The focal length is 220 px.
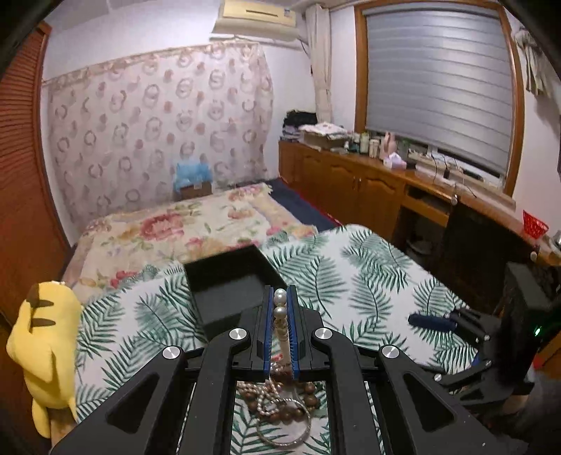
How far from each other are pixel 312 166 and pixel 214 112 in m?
1.081

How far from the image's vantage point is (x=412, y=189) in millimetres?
1173

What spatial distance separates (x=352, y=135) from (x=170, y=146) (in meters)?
1.672

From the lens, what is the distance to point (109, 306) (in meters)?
0.288

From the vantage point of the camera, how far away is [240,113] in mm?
1844

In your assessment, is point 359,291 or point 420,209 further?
point 420,209

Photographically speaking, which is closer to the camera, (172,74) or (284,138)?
(172,74)

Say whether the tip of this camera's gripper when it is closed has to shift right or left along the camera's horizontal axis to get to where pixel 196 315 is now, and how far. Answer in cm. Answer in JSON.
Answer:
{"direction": "left", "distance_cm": 13.1}

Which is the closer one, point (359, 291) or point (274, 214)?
point (359, 291)

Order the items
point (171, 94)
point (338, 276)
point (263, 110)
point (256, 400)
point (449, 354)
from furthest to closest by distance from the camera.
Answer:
point (263, 110) → point (171, 94) → point (338, 276) → point (449, 354) → point (256, 400)

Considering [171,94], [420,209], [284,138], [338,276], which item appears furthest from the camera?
[284,138]

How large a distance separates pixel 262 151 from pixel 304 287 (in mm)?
2066

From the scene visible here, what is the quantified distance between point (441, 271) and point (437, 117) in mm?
1216

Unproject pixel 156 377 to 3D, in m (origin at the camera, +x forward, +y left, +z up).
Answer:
(0.048, 0.038, -0.043)

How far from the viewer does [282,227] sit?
1.071 m

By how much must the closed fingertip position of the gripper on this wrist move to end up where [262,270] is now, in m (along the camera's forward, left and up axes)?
(0.227, 0.030, -0.019)

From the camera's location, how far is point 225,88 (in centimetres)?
165.0

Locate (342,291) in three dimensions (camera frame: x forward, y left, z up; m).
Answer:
(0.353, -0.106, -0.092)

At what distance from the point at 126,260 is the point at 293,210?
0.938m

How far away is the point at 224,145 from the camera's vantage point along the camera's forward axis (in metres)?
1.952

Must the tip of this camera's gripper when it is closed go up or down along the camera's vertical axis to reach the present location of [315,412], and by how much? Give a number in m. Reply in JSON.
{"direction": "down", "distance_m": 0.166}

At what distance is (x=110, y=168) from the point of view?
4.699 feet

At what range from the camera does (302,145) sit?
1.930m

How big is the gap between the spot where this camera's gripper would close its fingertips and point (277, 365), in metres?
0.130

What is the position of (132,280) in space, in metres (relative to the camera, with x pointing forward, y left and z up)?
(0.691, 0.583, -0.164)

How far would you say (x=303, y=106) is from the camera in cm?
211.4

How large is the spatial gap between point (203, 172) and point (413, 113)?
1.955 meters
